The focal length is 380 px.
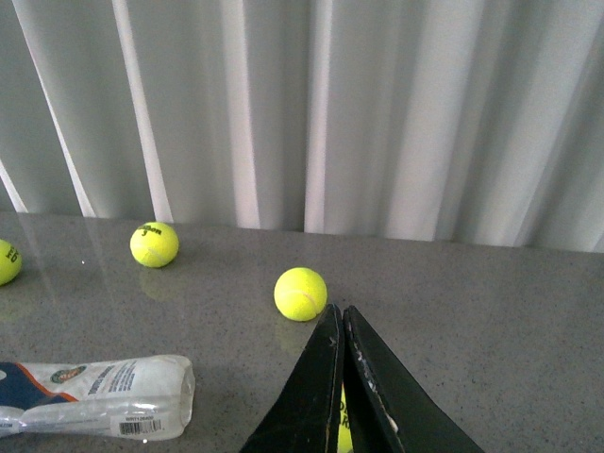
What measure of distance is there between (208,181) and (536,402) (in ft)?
1.915

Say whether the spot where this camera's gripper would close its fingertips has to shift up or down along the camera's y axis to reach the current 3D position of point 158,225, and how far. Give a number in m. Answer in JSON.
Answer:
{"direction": "up", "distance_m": 0.032}

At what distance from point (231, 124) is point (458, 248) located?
0.436 meters

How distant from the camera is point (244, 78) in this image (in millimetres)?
549

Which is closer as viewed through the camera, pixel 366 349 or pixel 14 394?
pixel 366 349

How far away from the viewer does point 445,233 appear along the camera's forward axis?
705mm

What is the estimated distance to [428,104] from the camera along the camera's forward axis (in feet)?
1.838

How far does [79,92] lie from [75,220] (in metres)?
0.231

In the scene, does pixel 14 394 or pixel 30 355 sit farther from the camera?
pixel 30 355

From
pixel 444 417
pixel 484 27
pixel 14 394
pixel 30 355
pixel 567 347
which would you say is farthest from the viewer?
pixel 484 27

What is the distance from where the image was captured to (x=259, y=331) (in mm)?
468

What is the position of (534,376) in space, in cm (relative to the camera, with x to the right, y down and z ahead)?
(26.2, 16.4, 42.0)

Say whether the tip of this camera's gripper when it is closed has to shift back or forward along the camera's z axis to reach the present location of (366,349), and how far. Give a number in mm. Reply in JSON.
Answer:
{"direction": "back", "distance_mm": 21}

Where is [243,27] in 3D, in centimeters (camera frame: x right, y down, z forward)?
(-8.0, -27.9, 51.2)

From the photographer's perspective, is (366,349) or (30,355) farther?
(30,355)

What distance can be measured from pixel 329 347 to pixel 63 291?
22.22 inches

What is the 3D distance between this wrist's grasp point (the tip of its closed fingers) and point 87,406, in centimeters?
30.6

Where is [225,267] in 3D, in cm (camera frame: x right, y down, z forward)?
(-12.0, 5.6, 58.3)

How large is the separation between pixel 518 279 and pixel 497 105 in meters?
0.274

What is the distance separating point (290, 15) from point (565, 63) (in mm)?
384

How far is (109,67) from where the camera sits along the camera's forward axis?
1.951 feet

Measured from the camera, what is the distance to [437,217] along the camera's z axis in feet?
2.228

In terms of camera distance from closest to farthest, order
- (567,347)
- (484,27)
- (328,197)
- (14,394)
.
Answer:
(14,394) → (567,347) → (484,27) → (328,197)

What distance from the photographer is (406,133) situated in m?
0.596

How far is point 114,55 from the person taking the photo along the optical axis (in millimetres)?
581

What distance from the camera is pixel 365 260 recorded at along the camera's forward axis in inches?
23.96

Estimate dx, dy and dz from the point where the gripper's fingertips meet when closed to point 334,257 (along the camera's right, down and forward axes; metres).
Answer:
(0.045, 0.020, 0.517)
